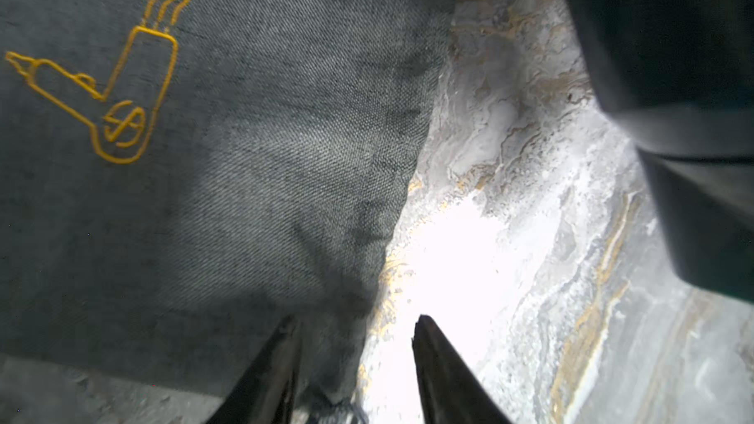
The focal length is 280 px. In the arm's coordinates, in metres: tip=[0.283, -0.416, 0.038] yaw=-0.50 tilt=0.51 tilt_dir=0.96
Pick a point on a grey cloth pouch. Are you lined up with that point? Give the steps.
Grey cloth pouch: at (199, 114)
Spot straight below the gripper: (358, 306)
Offset right in the picture ≈ -0.062 m
Offset up in the picture ≈ 0.074 m
Picture right, in the arm's axes = (cos(yaw), sin(yaw)) = (cos(-0.50), sin(-0.50)) = (0.878, -0.479)
Picture up, in the arm's axes = (-sin(yaw), cos(yaw)) = (0.479, 0.878)
Move = offset right × picture right + offset up × picture up = -0.062 × (0.878, -0.479) + 0.074 × (0.479, 0.878) = (-0.019, 0.095) m
Target = tip + move = (0.283, -0.416) + (-0.019, 0.095) = (0.264, -0.321) m
Distance to move = √((-0.019)² + 0.095²) = 0.097 m
Lined up (within 0.02 m)? 0.097 ≥ 0.02, so no
